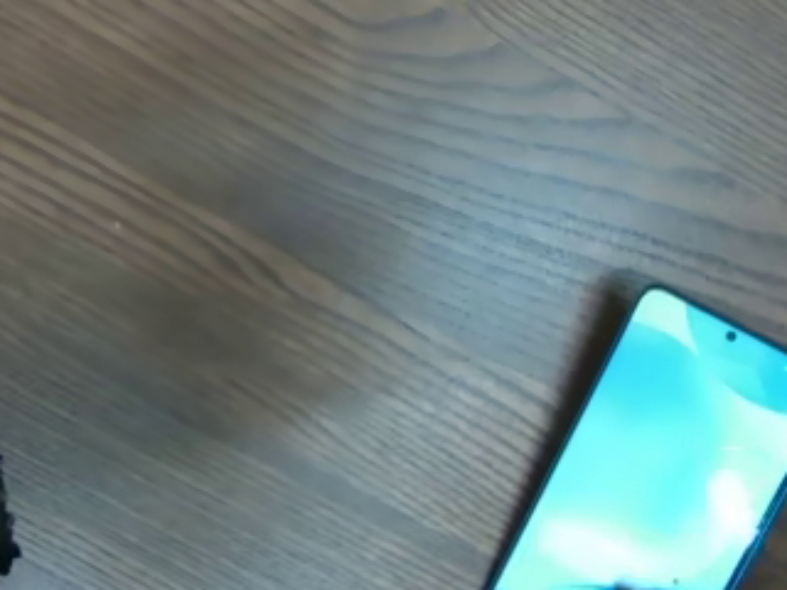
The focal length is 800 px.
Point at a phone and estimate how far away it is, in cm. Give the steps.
Pixel: (704, 414)
Opposite edges: (560, 447), (757, 549)
Apparent size = sqrt((757 - 560)**2 + (549 - 447)**2) = 222 px
Actual size ~ 9.5 cm
Distance = focal length * actual size / apparent size = 800 * 9.5 / 222 = 34.2 cm
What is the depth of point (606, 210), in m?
0.343
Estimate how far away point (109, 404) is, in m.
0.320
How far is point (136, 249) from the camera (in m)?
0.324
